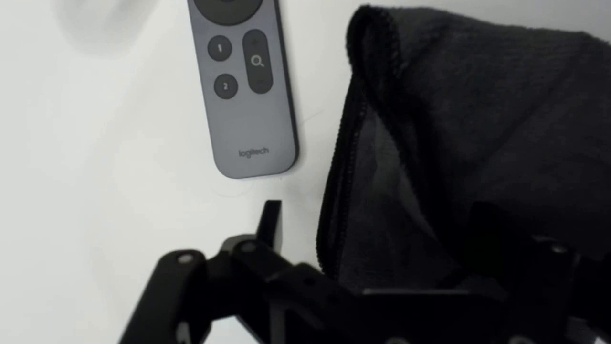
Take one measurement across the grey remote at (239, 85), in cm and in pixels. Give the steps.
True size ≈ 4.8 cm
Edge pixels: (202, 91), (288, 78)
Apparent size = √((288 - 202)² + (91 - 78)²) = 87 px
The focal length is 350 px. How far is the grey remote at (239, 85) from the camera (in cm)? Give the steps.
Distance from the camera = focal length × true size / apparent size = 350 × 4.8 / 87 = 19.3 cm
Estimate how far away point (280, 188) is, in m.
0.200
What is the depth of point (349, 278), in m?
0.191
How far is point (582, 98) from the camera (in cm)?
15.3
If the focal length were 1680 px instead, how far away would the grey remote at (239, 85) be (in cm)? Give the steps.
Distance from the camera = focal length × true size / apparent size = 1680 × 4.8 / 87 = 92.7 cm
